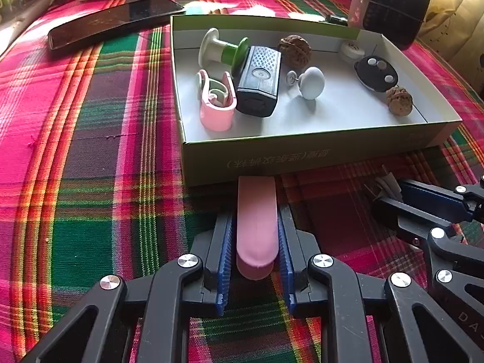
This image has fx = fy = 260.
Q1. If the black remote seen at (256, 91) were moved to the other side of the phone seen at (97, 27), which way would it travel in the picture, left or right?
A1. left

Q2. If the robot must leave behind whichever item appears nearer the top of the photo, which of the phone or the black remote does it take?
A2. the black remote

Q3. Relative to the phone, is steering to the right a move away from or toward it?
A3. away from

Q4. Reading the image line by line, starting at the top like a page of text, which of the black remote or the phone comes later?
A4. the black remote

